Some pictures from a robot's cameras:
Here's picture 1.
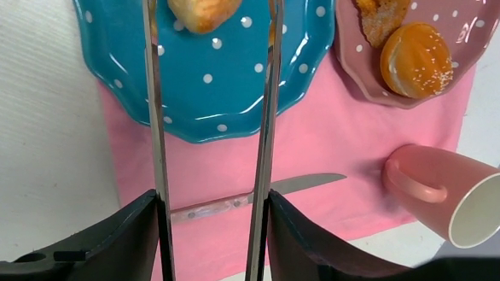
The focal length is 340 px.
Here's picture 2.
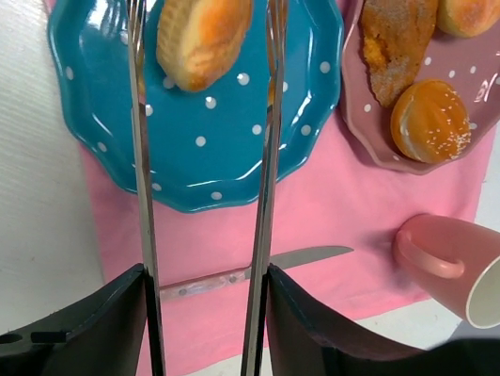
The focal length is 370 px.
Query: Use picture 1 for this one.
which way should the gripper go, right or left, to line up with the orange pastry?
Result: right
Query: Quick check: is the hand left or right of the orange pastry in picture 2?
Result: left
